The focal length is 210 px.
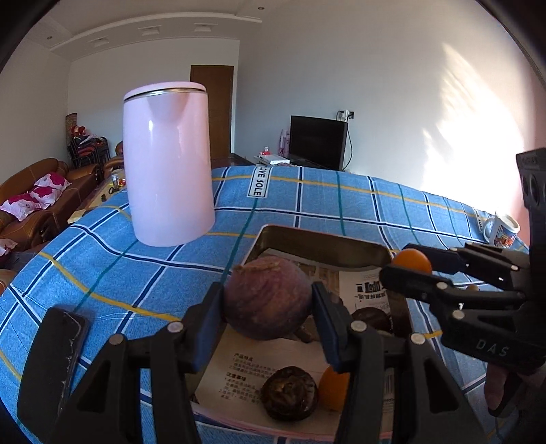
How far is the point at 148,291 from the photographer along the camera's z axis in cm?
19.1

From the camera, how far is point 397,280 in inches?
4.61

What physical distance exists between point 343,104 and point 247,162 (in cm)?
230.6

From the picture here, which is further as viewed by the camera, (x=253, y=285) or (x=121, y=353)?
(x=253, y=285)

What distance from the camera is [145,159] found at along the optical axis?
20.8 centimetres

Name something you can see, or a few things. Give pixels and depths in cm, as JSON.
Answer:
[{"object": "purple fruit", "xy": [268, 297], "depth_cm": 9.2}]

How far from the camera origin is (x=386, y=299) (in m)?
0.185

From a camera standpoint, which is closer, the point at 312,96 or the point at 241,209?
the point at 241,209

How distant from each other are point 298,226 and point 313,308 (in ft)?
0.770

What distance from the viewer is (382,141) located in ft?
4.105

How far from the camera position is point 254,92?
285.8 centimetres

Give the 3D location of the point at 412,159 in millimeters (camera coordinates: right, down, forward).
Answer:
(967, -495, 1077)

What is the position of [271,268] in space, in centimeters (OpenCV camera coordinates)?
(0.2, 1.7, 9.9)

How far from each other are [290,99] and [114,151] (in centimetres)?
318.8

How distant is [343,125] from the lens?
4.470 ft

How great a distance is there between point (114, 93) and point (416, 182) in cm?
449.5

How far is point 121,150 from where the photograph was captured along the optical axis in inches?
107.41

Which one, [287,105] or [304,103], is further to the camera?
[287,105]
